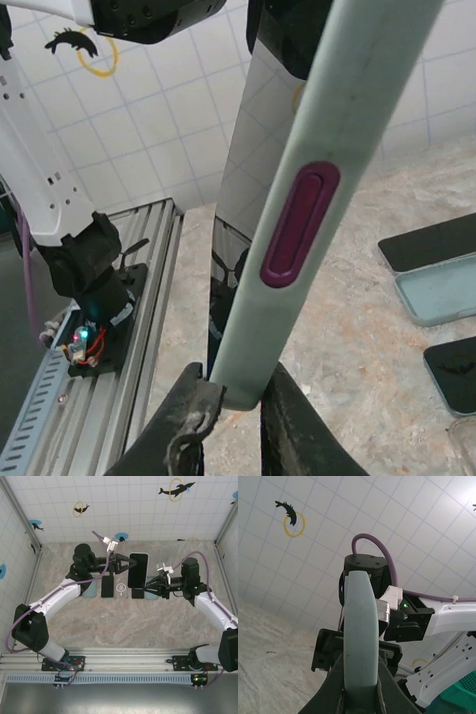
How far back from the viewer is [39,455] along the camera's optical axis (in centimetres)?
42.1

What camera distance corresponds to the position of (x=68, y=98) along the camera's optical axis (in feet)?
2.35

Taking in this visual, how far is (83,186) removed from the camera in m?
0.81

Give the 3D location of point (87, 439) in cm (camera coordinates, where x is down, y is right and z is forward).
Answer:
(20.2, -15.0, 42.0)

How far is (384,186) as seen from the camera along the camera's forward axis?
0.65 meters

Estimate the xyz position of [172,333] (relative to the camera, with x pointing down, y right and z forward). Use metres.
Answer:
(0.116, -0.080, 0.511)

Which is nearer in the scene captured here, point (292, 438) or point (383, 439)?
point (292, 438)

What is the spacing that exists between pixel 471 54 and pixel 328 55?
800 millimetres

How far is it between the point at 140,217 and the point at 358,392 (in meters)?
0.54

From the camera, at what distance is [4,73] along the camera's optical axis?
0.38 meters

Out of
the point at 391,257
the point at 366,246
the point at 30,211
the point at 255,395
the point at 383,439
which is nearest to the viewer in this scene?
the point at 255,395

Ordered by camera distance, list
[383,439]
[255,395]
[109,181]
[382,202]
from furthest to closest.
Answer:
[109,181] > [382,202] > [383,439] > [255,395]

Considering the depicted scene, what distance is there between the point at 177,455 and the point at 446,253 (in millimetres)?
484

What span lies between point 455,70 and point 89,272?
666 mm

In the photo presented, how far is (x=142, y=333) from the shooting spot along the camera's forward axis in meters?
0.53

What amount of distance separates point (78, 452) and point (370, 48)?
0.47 meters

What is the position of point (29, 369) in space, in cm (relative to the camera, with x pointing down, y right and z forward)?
(16.9, -26.8, 53.5)

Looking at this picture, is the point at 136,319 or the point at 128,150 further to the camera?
the point at 128,150

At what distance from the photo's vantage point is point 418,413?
0.35 meters

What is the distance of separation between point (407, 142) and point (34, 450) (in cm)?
73.8

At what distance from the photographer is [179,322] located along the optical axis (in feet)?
1.73

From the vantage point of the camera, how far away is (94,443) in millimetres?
415

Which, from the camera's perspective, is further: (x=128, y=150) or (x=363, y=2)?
(x=128, y=150)
